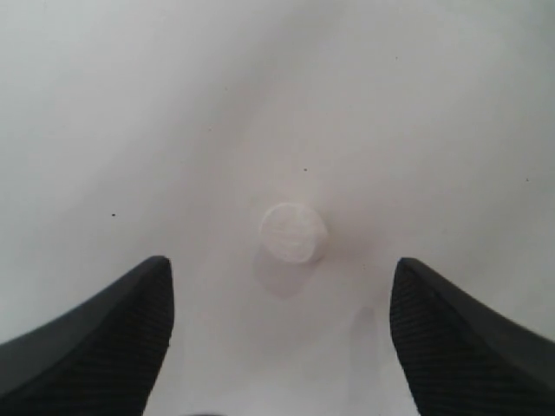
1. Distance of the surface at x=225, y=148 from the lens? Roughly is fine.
The depth is 17 cm.
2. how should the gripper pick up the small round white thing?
Gently, with a light pinch from the sides.
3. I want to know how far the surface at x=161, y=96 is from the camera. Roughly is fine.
Estimated at 17 cm.
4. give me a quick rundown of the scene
A small, round, whitish object sits alone on a pale, mostly plain surface. Two dark gripper fingers reach in from the bottom left and bottom right. The lighting is soft, with faint shadows on the surface.
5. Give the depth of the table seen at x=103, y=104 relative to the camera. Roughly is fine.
18 cm from the camera.
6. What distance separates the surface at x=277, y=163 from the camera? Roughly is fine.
It's about 16 cm away.
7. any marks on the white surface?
Yes, there are a few tiny dark specks scattered across it.
